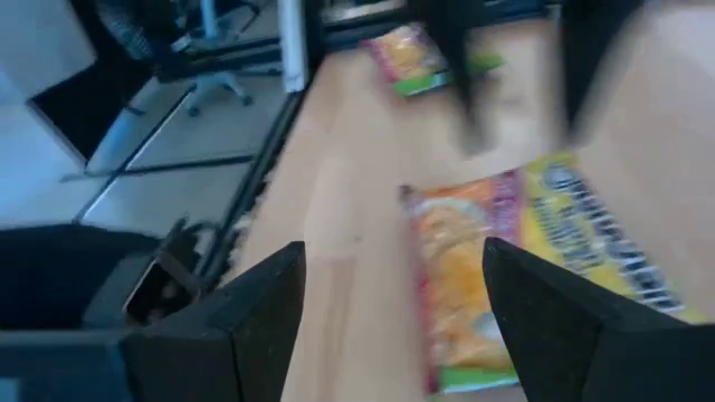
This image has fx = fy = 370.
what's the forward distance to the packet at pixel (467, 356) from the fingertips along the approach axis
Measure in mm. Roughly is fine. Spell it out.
twenty-five millimetres
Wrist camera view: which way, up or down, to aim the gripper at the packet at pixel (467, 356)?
down
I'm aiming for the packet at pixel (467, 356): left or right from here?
right
